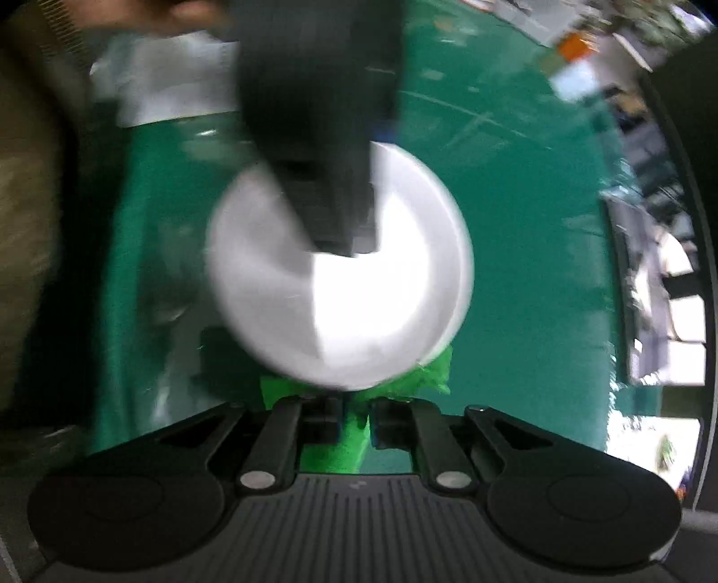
How much distance separates the camera from point column 149, row 383? I need it in cm. Roughly is fine. Answer in a sentence.
Answer: The z-distance from the camera to point column 149, row 383 is 15 cm.
Say the depth of point column 546, row 225. I need it in cm. Roughly is fine. Answer in a sentence.
Answer: Point column 546, row 225 appears at a camera distance of 24 cm.
Would you say point column 492, row 85 or point column 188, row 372 is farther from the camera? Answer in a sentence.
Answer: Of point column 492, row 85 and point column 188, row 372, the more distant from the viewpoint is point column 492, row 85.
How far are point column 492, row 85 and point column 188, row 372 from each other? I need it in cm. Roughly is fine. Answer in a sentence.
Answer: Taking depth into account, point column 492, row 85 and point column 188, row 372 are 34 cm apart.
